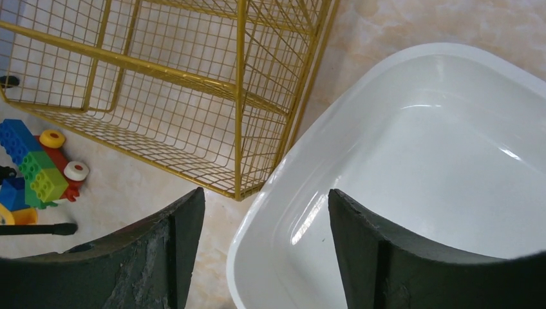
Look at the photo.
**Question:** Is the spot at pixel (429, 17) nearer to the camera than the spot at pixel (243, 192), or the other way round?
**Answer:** the spot at pixel (243, 192)

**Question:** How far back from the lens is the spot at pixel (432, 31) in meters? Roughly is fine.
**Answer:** approximately 0.25 metres

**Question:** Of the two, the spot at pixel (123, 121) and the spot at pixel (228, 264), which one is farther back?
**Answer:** the spot at pixel (123, 121)

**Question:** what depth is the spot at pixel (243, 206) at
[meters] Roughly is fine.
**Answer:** approximately 0.32 metres

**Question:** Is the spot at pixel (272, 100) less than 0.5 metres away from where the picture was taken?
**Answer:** yes

